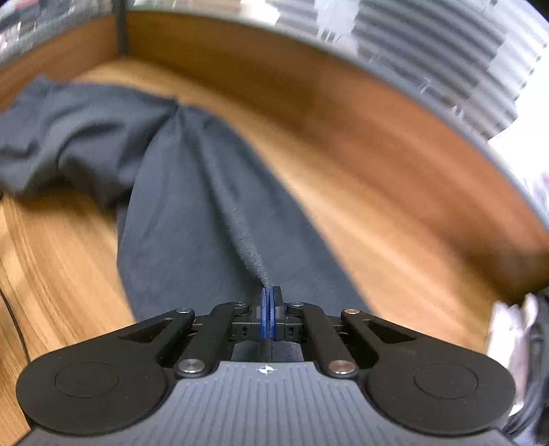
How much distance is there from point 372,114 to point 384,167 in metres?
0.066

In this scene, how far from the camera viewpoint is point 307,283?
0.770ft

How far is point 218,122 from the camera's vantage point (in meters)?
0.311

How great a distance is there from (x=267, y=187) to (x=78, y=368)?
9.93 inches

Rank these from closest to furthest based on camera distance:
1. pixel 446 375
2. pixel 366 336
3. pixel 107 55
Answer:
pixel 446 375 → pixel 366 336 → pixel 107 55

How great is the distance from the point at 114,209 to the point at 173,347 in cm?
22.3

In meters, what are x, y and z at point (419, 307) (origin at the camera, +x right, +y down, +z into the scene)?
(0.172, 0.082, 0.243)

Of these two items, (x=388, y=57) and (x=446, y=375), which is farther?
(x=388, y=57)

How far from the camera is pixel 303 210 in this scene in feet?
0.886

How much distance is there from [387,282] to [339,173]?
0.487 feet

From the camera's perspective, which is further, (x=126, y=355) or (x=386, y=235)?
(x=386, y=235)

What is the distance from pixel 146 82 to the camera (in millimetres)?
364

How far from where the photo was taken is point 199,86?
0.361 m

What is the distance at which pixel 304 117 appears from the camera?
0.979 feet

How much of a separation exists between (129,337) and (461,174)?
12.12 inches

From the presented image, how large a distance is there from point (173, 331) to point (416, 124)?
27.4 centimetres

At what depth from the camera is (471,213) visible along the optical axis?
227mm

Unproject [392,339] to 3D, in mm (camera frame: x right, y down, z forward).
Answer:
(42, 35, 73)

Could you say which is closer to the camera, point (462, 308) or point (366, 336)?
point (366, 336)

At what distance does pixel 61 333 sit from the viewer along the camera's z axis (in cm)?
16.0

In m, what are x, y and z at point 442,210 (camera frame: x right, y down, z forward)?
(0.210, -0.029, 0.254)

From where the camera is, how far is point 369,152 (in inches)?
10.75

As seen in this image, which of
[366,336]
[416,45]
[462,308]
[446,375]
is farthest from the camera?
[462,308]
